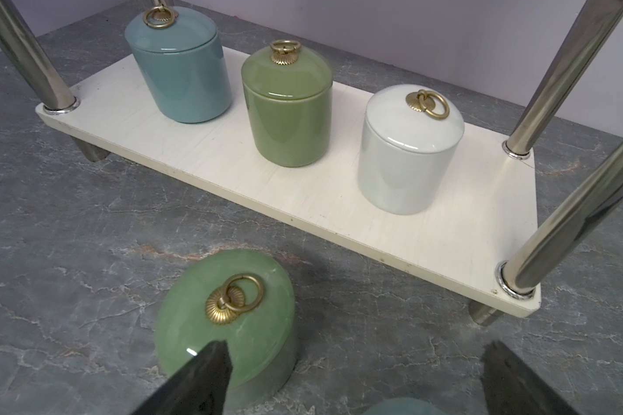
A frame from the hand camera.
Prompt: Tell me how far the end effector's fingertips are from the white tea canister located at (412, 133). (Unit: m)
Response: 0.148

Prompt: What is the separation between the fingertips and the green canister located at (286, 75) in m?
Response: 0.199

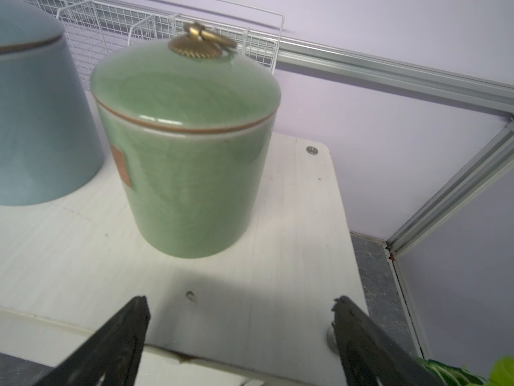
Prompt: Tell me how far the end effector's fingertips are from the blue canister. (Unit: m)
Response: 0.141

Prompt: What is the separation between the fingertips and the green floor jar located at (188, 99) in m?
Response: 0.084

